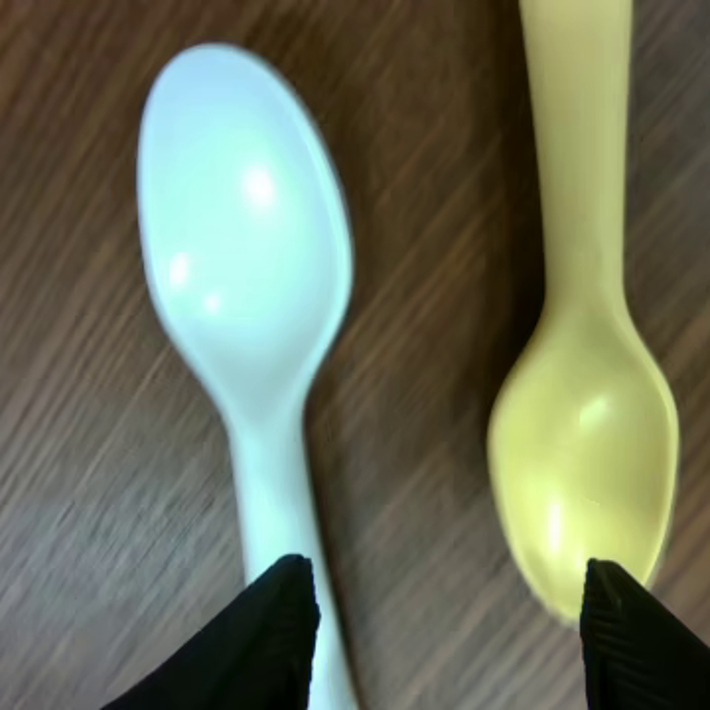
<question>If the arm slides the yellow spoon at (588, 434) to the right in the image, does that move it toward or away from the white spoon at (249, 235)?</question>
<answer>away from</answer>
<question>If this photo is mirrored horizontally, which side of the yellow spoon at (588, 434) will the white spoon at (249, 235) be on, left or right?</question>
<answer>right</answer>
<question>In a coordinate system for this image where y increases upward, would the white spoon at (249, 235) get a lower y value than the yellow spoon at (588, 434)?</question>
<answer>no</answer>
